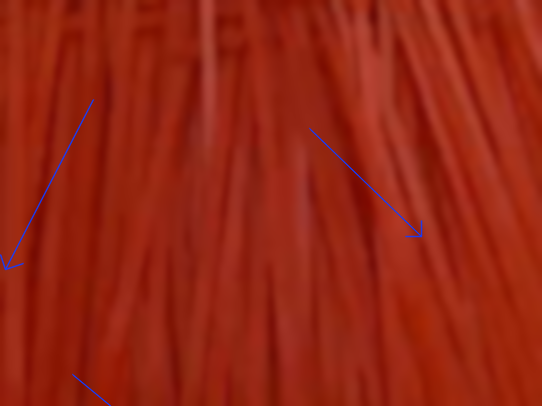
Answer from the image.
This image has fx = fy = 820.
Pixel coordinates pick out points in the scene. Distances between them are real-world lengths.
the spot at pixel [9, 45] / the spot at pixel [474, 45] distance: 6.8 inches
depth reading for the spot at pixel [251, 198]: 10.7 inches
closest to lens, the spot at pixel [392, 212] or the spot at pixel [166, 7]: the spot at pixel [392, 212]
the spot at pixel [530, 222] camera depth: 10.6 inches
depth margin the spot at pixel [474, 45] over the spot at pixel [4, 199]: 1.7 inches
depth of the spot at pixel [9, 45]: 11.9 inches
